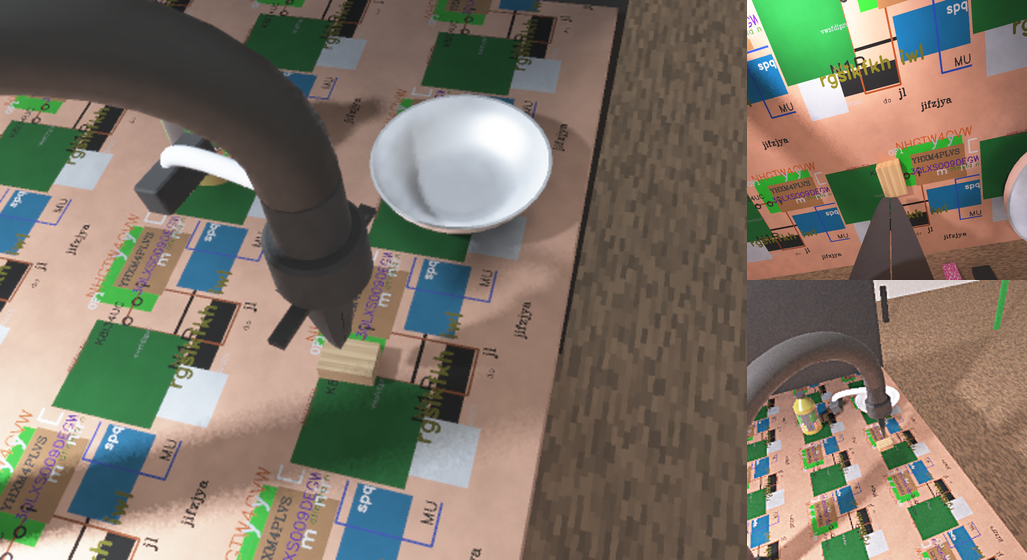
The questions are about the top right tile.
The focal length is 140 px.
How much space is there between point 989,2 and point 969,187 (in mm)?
217

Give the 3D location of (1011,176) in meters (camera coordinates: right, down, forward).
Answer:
(0.143, 0.042, 0.163)

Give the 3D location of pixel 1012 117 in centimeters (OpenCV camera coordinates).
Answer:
(15.6, -2.8, 17.5)

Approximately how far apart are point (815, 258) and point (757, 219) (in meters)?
0.119

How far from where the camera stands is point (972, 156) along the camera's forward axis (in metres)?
0.191

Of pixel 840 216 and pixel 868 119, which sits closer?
pixel 868 119

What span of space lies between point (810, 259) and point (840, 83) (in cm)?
30.6

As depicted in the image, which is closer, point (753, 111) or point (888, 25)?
point (888, 25)

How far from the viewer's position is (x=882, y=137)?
7.31 inches

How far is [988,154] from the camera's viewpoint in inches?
7.47

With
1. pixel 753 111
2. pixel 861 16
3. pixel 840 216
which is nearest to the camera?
pixel 861 16

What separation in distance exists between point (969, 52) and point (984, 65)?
23 mm

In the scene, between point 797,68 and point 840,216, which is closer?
point 797,68

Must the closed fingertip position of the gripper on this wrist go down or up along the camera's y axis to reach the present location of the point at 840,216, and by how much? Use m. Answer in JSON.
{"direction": "down", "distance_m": 0.057}

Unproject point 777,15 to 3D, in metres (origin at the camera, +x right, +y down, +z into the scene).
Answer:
(-0.115, -0.131, 0.149)

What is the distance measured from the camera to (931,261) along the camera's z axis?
138.1 centimetres

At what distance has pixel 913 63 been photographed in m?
0.159

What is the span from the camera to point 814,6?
14.6 cm

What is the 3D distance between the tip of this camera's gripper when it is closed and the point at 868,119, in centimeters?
9.7

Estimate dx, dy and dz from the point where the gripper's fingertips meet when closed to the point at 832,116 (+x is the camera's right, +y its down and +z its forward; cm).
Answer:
(-7.2, -9.5, 2.1)

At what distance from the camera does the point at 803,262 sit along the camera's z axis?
0.257 m

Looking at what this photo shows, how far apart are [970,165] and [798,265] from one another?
13.65 inches

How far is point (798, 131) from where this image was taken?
0.185 metres

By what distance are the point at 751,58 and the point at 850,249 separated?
309 millimetres

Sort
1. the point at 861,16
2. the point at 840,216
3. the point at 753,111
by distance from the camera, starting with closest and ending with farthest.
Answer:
the point at 861,16
the point at 753,111
the point at 840,216

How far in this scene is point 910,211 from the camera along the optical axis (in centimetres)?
21.9
